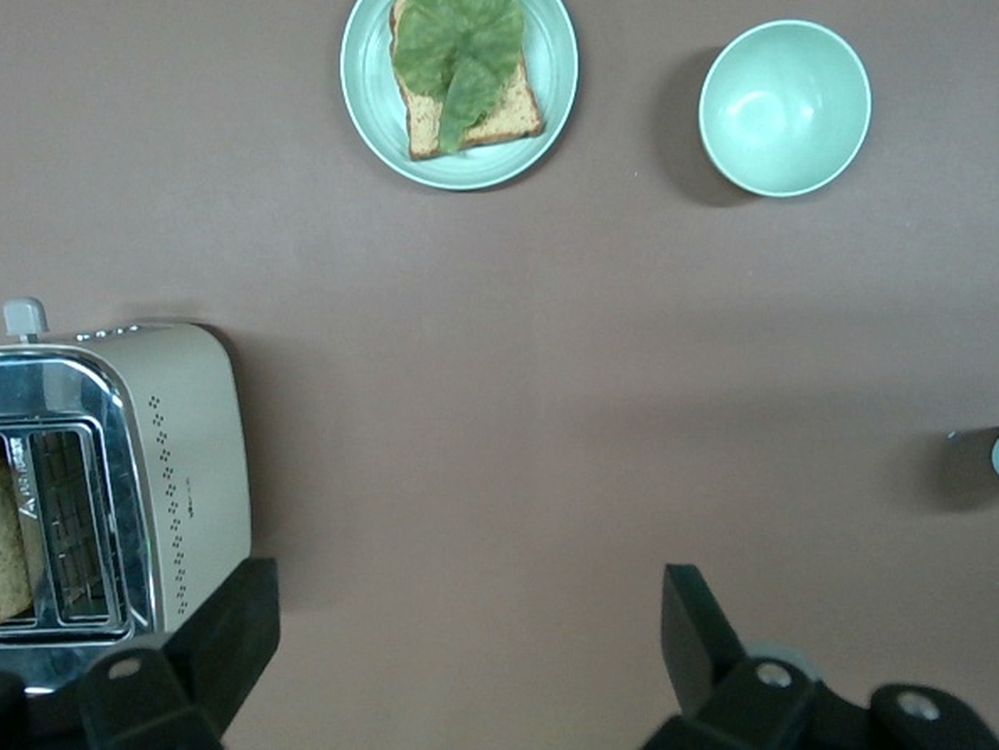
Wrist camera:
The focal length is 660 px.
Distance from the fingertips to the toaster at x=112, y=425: 14.7 inches.
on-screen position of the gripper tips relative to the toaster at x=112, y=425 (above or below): Below.
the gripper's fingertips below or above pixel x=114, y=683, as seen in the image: Above.
